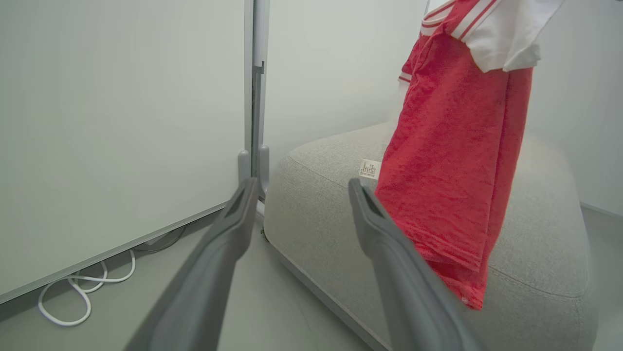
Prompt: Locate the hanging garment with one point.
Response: <453, 161>

